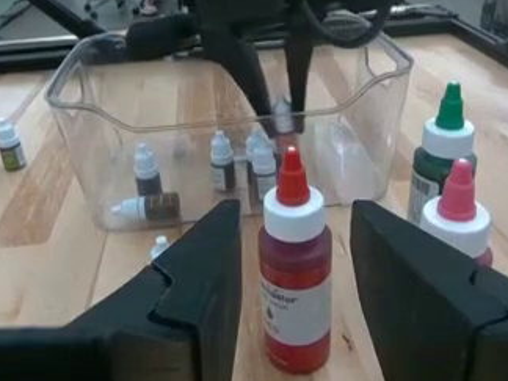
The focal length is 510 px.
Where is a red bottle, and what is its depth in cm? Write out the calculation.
Position in the image: (294, 273)
Edge pixels: (259, 260), (331, 260)
Span in the image = 331 − 259 = 72 px
Physical span ≈ 3.3 cm
Depth = focal length × physical span ÷ span in the image = 510 × 3.3 ÷ 72 = 23.4 cm
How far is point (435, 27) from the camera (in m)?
0.748
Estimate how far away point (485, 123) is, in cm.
49.3
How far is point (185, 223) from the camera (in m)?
0.367
